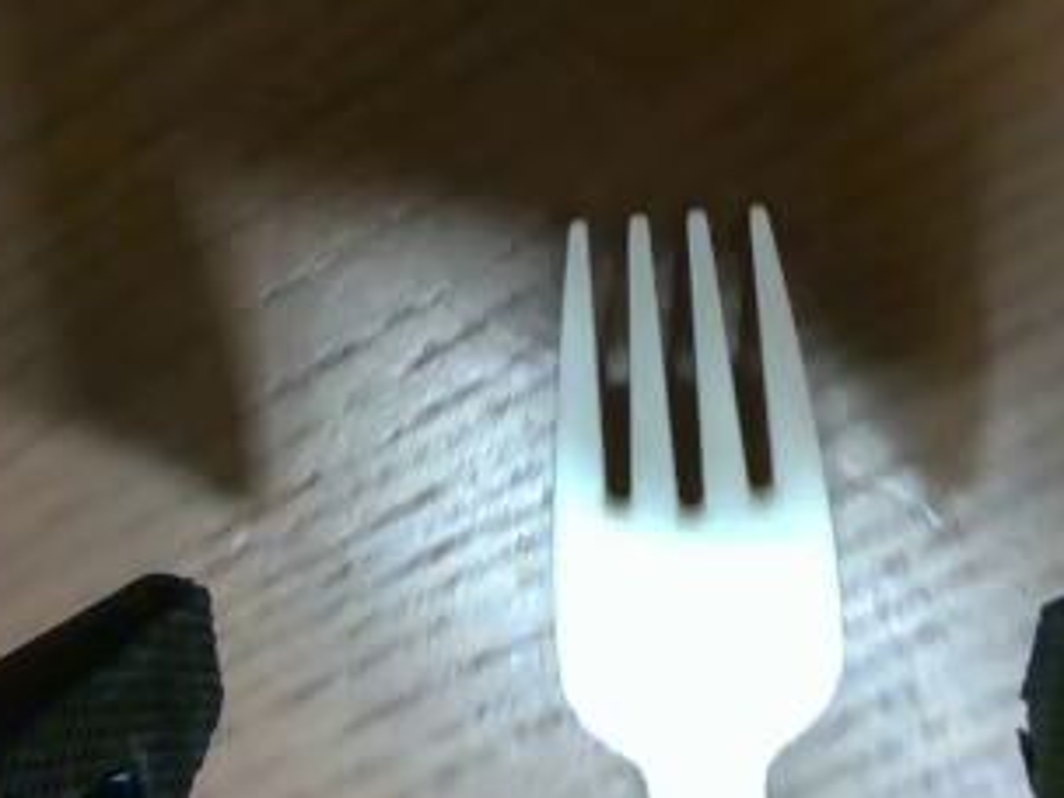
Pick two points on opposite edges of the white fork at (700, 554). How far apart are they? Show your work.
Actual size ≈ 2.5 cm
Edge pixels: (553, 563), (832, 547)
Apparent size = √((832 - 553)² + (563 - 547)²) = 279 px
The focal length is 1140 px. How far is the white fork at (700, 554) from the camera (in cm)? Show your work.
Depth = focal length × actual size / apparent size = 1140 × 2.5 / 279 = 10.2 cm
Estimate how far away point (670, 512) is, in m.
0.098
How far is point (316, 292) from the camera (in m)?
0.101
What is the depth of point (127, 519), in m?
0.110
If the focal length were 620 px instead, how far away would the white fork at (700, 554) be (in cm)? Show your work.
Depth = focal length × actual size / apparent size = 620 × 2.5 / 279 = 5.6 cm
